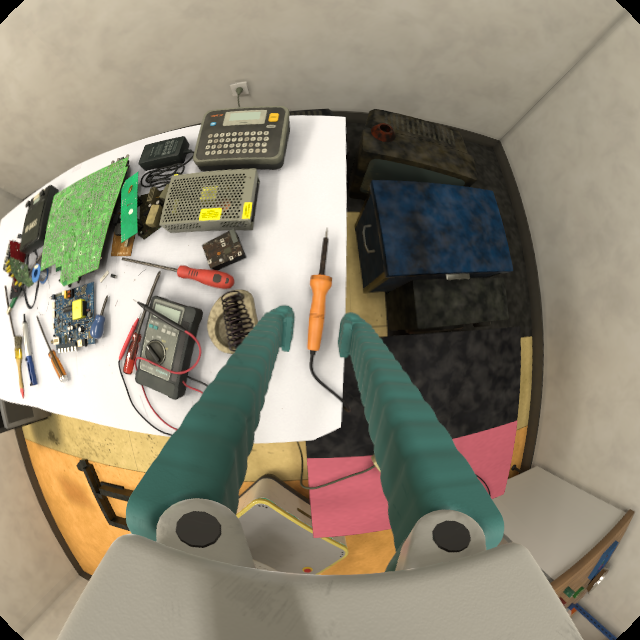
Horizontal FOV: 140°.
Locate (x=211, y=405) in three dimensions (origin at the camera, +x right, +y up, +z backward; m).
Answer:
(-0.042, -0.033, -0.091)

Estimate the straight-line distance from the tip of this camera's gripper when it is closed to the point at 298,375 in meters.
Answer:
0.128

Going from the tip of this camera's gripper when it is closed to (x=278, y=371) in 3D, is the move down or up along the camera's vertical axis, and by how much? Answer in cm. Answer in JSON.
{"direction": "down", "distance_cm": 6.8}

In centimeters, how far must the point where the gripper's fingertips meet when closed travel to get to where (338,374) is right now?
13.1

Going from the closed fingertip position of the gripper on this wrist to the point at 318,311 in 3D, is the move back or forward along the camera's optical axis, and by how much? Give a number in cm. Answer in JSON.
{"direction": "forward", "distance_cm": 7.9}

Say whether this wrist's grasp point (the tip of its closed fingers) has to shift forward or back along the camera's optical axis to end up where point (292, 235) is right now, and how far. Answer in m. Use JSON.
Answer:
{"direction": "forward", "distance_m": 0.111}

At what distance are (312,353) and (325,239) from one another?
176 millimetres

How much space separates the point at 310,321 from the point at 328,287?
0.187 ft

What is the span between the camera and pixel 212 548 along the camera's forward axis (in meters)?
0.032

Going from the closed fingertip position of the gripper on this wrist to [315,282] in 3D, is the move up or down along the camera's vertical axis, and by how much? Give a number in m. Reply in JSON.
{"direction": "up", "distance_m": 0.067}

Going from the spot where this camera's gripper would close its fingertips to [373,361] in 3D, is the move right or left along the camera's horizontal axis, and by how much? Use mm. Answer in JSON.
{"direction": "right", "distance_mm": 39}

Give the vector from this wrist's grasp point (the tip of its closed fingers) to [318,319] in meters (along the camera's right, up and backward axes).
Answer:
(0.002, 0.013, -0.079)

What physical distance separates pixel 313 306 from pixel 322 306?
0.043 ft

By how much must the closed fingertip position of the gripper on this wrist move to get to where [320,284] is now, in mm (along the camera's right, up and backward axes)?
(5, 64, -77)

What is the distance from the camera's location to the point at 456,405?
2.211 ft

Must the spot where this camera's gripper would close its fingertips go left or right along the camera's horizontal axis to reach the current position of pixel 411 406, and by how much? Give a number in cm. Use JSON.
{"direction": "right", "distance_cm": 4.5}

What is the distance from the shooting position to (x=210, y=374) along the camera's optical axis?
15.62 inches

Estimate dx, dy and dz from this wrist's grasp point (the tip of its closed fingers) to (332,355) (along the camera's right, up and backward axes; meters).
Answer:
(0.024, -0.043, -0.104)

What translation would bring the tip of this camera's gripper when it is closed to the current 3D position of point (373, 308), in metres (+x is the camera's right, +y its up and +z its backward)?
(0.246, 0.064, -0.871)

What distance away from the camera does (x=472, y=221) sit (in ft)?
2.623
